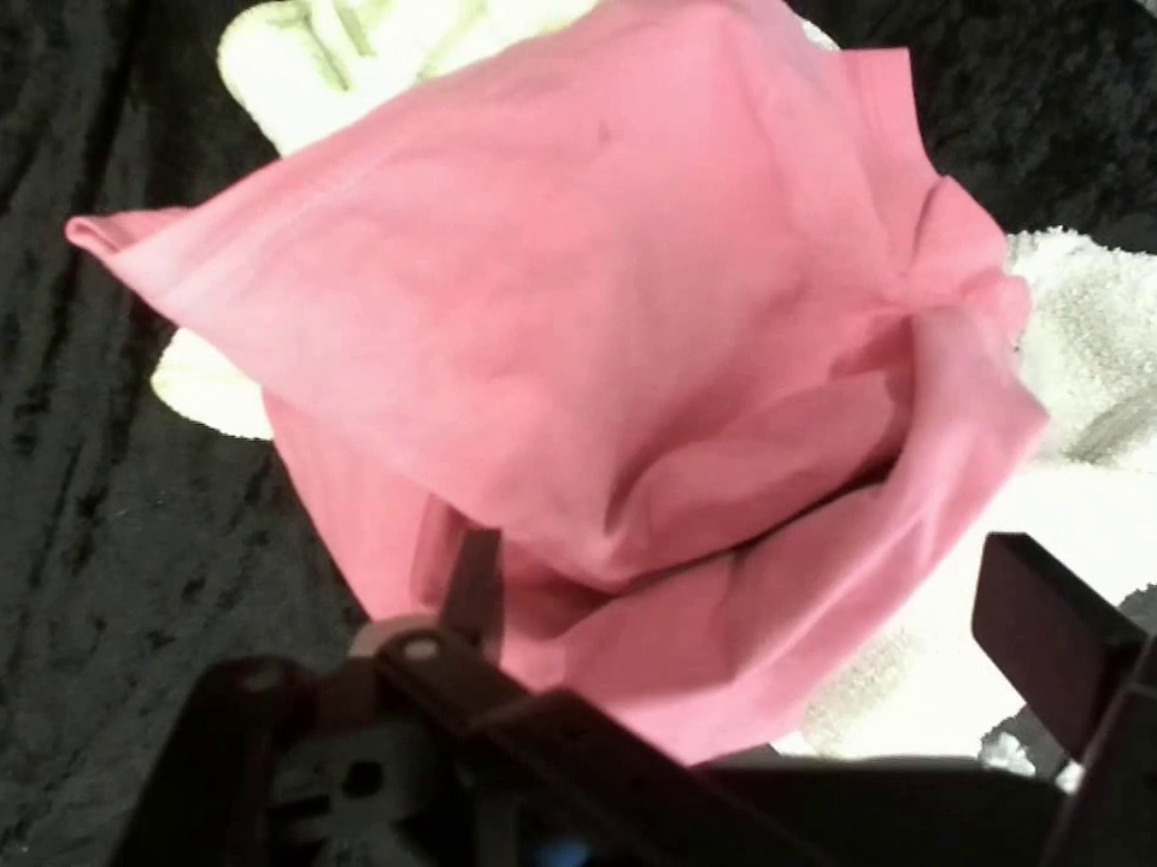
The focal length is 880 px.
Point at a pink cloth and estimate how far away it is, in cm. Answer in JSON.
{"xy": [583, 278], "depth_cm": 19.9}
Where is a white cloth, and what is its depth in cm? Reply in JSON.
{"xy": [1152, 361], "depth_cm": 26.2}
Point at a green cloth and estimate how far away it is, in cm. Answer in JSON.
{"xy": [306, 84], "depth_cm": 22.1}
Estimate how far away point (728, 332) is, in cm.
21.4
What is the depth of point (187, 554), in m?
0.298
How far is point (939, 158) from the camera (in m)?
0.312
